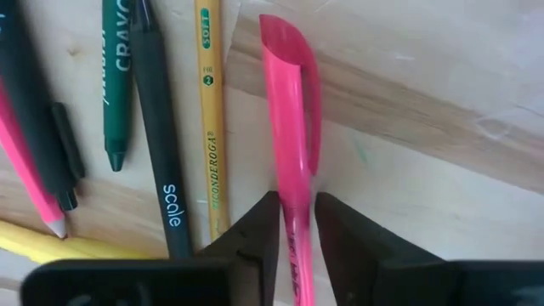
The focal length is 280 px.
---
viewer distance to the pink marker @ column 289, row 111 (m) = 0.085
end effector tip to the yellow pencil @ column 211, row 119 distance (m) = 0.047
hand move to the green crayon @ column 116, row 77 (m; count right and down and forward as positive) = -0.059, -0.048, -0.007
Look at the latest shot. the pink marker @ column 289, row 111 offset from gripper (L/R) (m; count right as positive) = -0.005
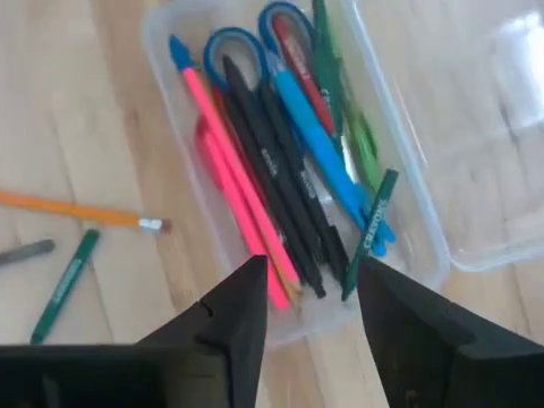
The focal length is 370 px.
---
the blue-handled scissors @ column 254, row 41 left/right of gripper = left
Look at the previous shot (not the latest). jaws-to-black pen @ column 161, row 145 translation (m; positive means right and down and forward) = -0.048, -0.026, -0.008
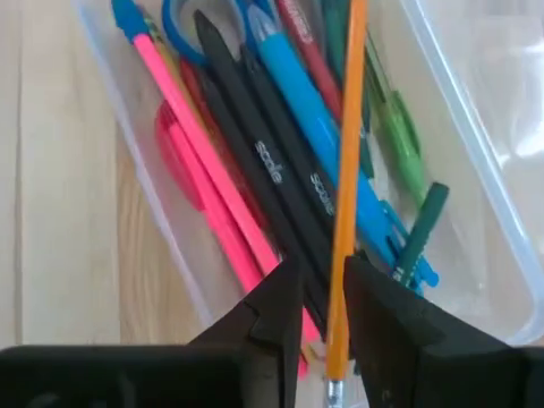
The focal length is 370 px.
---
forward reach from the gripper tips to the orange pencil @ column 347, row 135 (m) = 0.049
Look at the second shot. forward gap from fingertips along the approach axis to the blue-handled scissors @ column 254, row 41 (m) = 0.175
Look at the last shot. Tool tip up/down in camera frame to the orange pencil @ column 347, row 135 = up
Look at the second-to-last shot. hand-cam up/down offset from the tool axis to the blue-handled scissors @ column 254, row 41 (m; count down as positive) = -0.073
